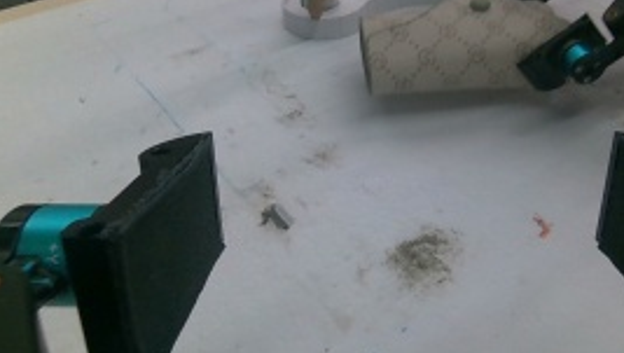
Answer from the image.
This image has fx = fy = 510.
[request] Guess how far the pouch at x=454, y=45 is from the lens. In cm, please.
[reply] 25.5
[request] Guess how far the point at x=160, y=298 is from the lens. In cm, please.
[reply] 8.1
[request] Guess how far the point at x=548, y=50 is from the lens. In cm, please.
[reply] 23.4
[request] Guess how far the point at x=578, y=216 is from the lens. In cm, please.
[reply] 21.2
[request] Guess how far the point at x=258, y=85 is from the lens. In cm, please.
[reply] 30.3
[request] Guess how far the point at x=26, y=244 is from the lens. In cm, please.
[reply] 8.2
